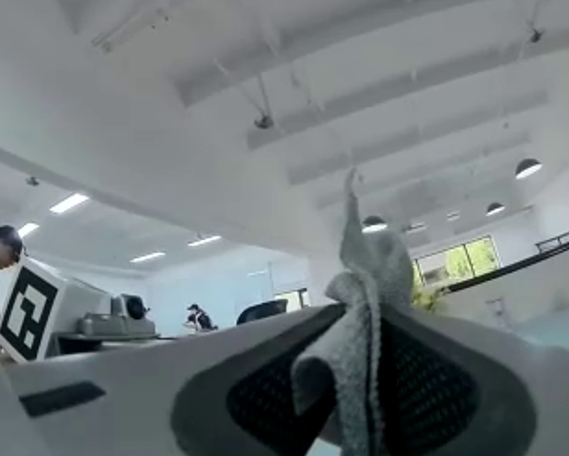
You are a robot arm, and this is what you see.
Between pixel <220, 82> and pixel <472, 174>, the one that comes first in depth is pixel <220, 82>.
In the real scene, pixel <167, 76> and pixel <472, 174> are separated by 6.34 m, point to point.
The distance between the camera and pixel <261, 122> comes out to 2.58 m.
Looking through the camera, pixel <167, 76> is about 2.83 m away.
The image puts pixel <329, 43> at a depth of 2.40 m.
